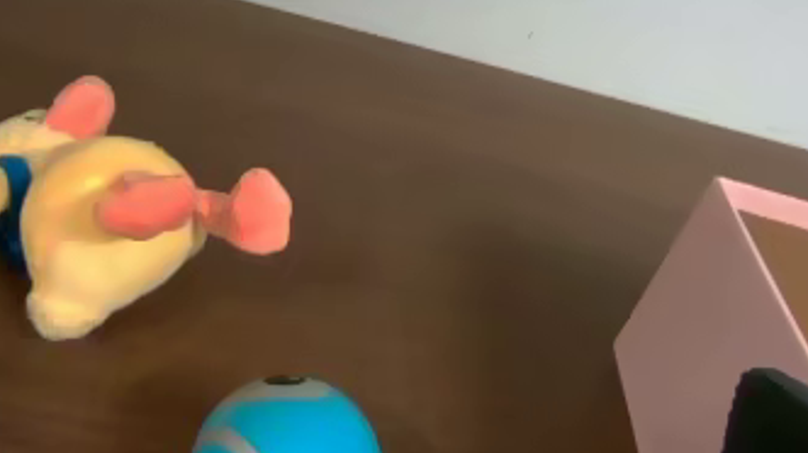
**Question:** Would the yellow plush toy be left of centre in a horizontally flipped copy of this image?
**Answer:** no

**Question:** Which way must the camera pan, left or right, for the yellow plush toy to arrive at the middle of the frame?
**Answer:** left

